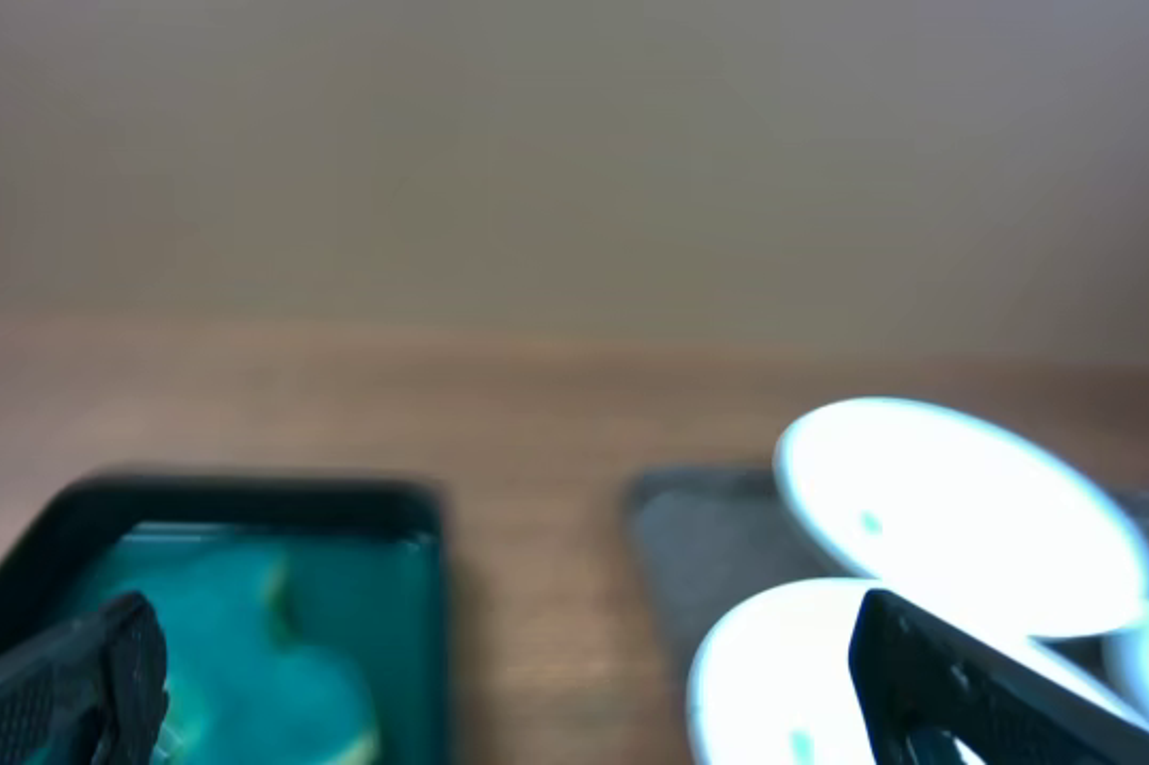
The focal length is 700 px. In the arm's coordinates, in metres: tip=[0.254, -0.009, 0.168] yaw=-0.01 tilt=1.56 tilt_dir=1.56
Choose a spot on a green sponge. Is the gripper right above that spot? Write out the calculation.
Green sponge: at (273, 704)
Where the gripper would land: below the picture
Gap right in the picture ≈ -0.073 m
Gap up in the picture ≈ 0.105 m
Picture right, in the arm's axes = (cos(yaw), sin(yaw)) = (cos(-0.01), sin(-0.01)) = (1.000, -0.010)
Picture up, in the arm's axes = (-sin(yaw), cos(yaw)) = (0.010, 1.000)
Move = gap right * picture right + gap up * picture up = -0.073 * (1.000, -0.010) + 0.105 * (0.010, 1.000) = (-0.072, 0.106) m
Target = tip + move = (0.254, -0.009) + (-0.072, 0.106) = (0.182, 0.097) m
Distance to move = sqrt((-0.072)^2 + 0.106^2) = 0.128 m
Lined up (within 0.02 m)? 0.128 >= 0.02, so no
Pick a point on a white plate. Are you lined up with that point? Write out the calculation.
White plate: at (949, 512)
Where the gripper would land: below the picture
Gap right in the picture ≈ 0.293 m
Gap up in the picture ≈ 0.277 m
Picture right, in the arm's axes = (cos(yaw), sin(yaw)) = (cos(-0.01), sin(-0.01)) = (1.000, -0.010)
Picture up, in the arm's axes = (-sin(yaw), cos(yaw)) = (0.010, 1.000)
Move = gap right * picture right + gap up * picture up = 0.293 * (1.000, -0.010) + 0.277 * (0.010, 1.000) = (0.296, 0.274) m
Target = tip + move = (0.254, -0.009) + (0.296, 0.274) = (0.550, 0.265) m
Distance to move = sqrt(0.296^2 + 0.274^2) = 0.403 m
Lined up (within 0.02 m)? 0.403 >= 0.02, so no
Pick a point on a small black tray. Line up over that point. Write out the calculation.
Small black tray: at (371, 510)
Where the gripper would land: below the picture
Gap right in the picture ≈ -0.056 m
Gap up in the picture ≈ 0.214 m
Picture right, in the arm's axes = (cos(yaw), sin(yaw)) = (cos(-0.01), sin(-0.01)) = (1.000, -0.010)
Picture up, in the arm's axes = (-sin(yaw), cos(yaw)) = (0.010, 1.000)
Move = gap right * picture right + gap up * picture up = -0.056 * (1.000, -0.010) + 0.214 * (0.010, 1.000) = (-0.054, 0.215) m
Target = tip + move = (0.254, -0.009) + (-0.054, 0.215) = (0.200, 0.206) m
Distance to move = sqrt((-0.054)^2 + 0.215^2) = 0.222 m
Lined up to begin with (within 0.02 m)? 0.222 >= 0.02, so no
